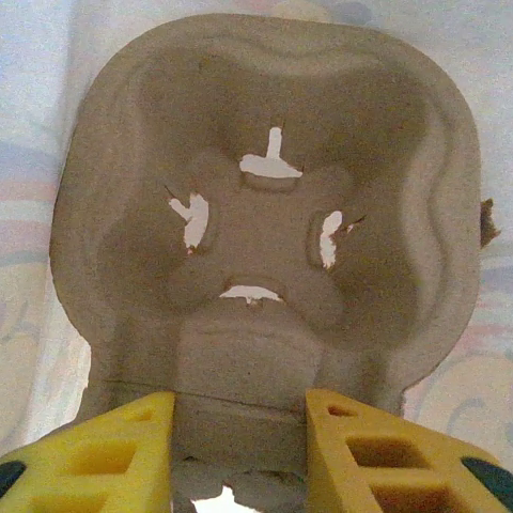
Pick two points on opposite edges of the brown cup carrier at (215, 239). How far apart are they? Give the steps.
True size ≈ 10.5 cm
Edges: (53, 223), (477, 266)
Size in pixels = √((477 − 53)² + (266 − 223)²) = 426 px
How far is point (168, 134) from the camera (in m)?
0.126
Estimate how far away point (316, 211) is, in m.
0.142
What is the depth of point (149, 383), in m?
0.092
